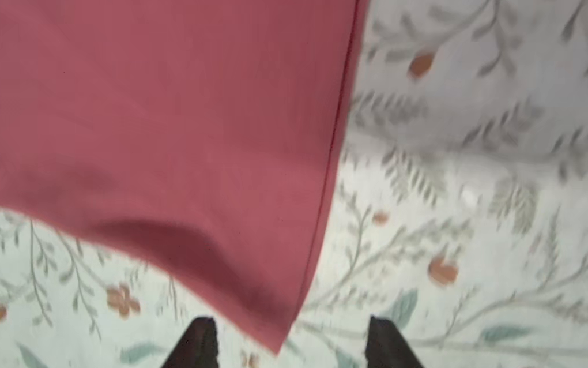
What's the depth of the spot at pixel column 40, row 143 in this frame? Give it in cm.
18.7 centimetres
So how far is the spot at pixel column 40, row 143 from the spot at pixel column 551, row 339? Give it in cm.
24.1 centimetres
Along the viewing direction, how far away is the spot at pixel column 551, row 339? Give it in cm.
16.8 centimetres
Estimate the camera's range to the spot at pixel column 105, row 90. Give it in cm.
17.2 centimetres
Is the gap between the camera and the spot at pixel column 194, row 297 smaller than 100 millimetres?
No
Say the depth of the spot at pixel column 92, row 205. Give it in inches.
7.6 inches
